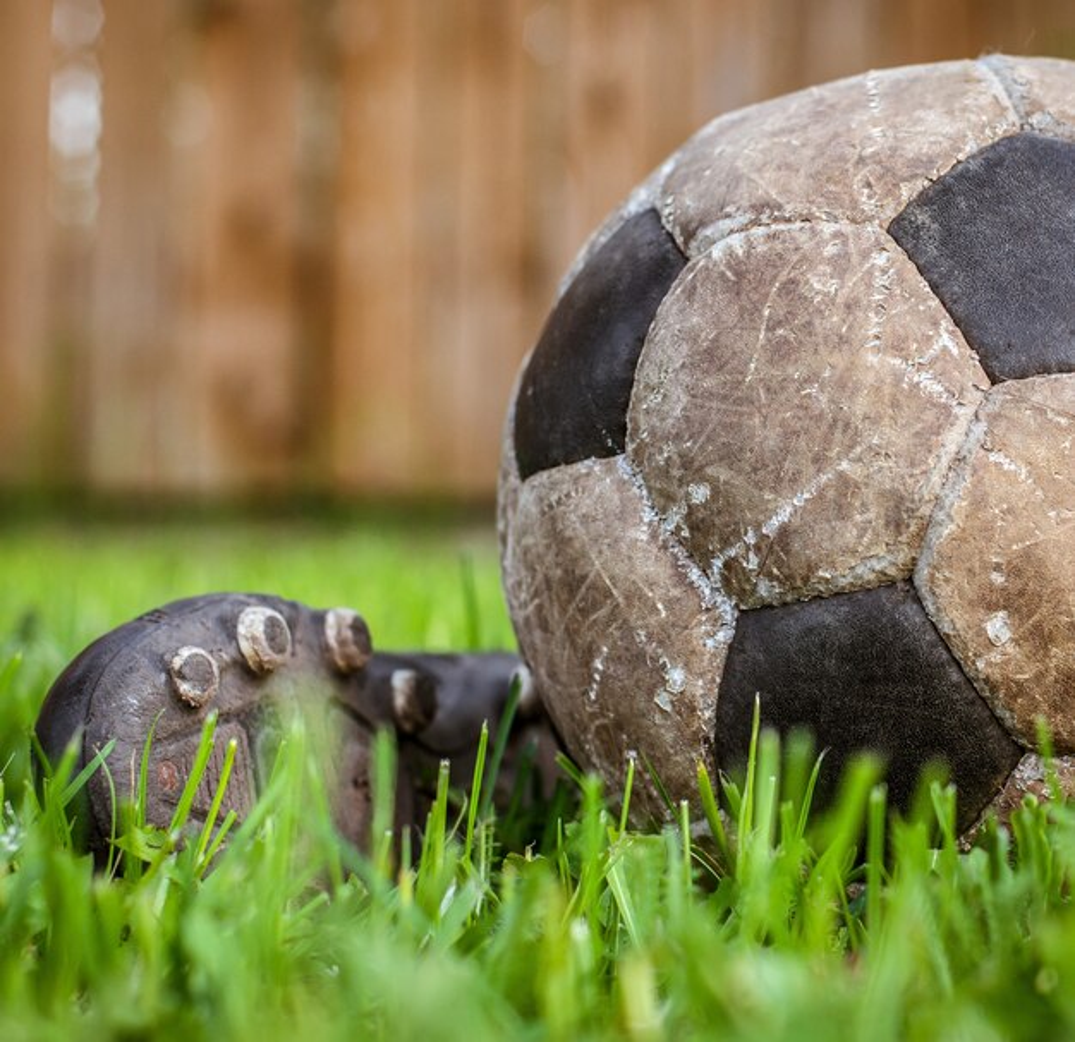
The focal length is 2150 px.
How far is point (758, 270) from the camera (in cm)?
55.9
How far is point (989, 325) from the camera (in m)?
0.535
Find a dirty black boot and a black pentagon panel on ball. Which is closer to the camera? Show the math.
Dirty black boot: pixel (255, 708), depth ~ 59.1 cm
Black pentagon panel on ball: pixel (864, 692), depth ~ 53.1 cm
Depths: 53.1 < 59.1
Closer: black pentagon panel on ball
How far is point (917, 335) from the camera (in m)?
0.535
